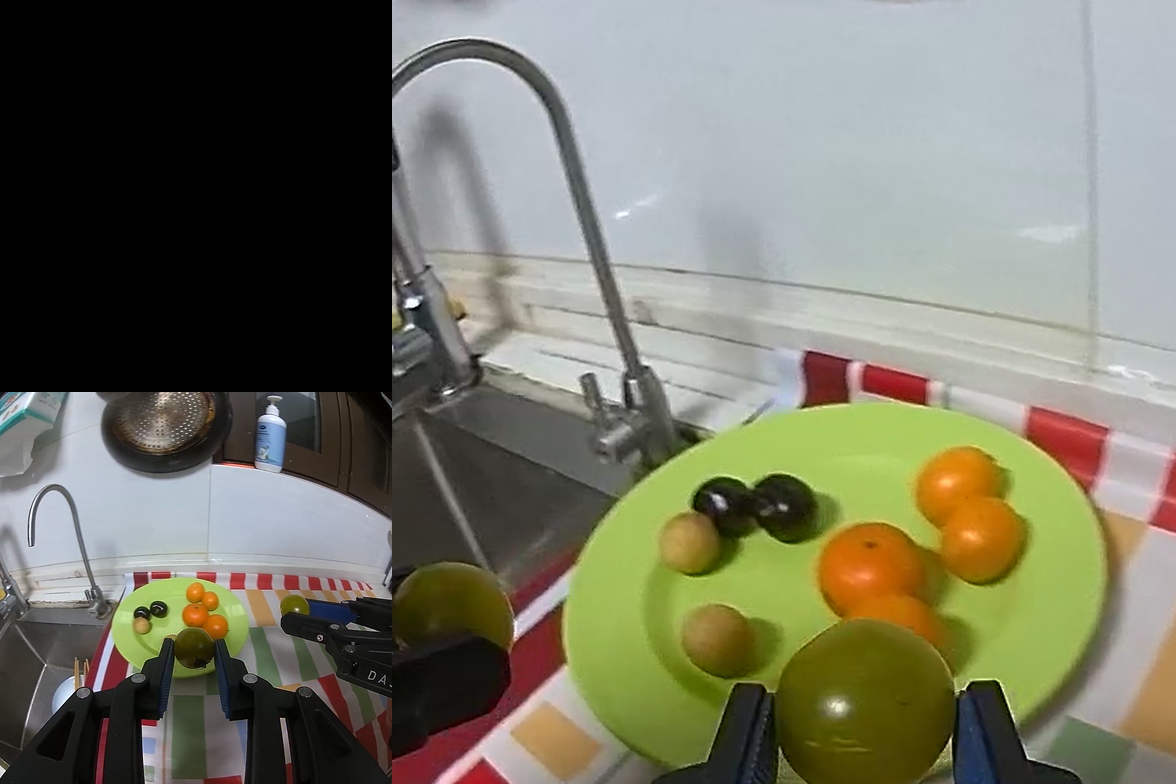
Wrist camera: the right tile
Tell me the distance from the viewpoint to the point at <995, 710>.
A. 10.1 cm
B. 5.7 cm
Answer:
A
How far from the point at <995, 710> is the point at <1152, 138>?
A. 6.9 cm
B. 3.6 cm
C. 25.5 cm
D. 13.2 cm
Answer:
C
Tell me the distance from the viewpoint to the point at <687, 211>.
A. 77.0 cm
B. 47.2 cm
Answer:
B
distance camera the point at <645, 373>
A. 42.1 cm
B. 17.3 cm
C. 27.0 cm
Answer:
A
Which one is deeper in the image, the point at <1152, 138> or the point at <1031, 700>?
A. the point at <1152, 138>
B. the point at <1031, 700>
Answer:
A
Pick the farther one: the point at <514, 58> or the point at <848, 720>.
A. the point at <514, 58>
B. the point at <848, 720>
Answer:
A
